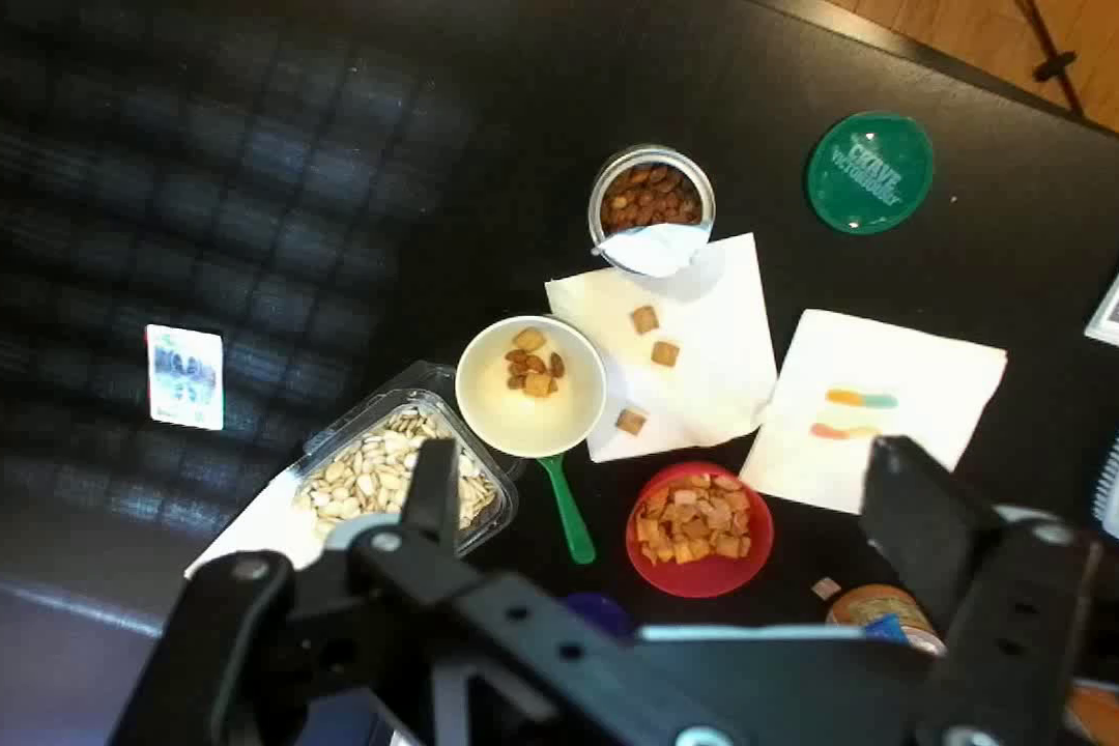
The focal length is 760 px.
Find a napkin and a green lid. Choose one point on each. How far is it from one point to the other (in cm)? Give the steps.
Napkin: at (879, 379), depth ≈ 61.0 cm
Green lid: at (870, 167), depth ≈ 54.9 cm
Offset in the image plane ≈ 15.7 cm
Depth offset = 61.0 − 54.9 = 6.1 cm
Total distance = √(offset in the image plane² + depth offset²) = √(15.7² + 6.1²) = 16.8 cm
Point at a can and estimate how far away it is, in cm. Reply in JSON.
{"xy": [644, 153], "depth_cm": 53.6}
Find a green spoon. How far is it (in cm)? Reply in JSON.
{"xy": [575, 529], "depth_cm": 67.0}
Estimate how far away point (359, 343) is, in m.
0.640
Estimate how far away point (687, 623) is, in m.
0.703
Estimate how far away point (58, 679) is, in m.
0.789
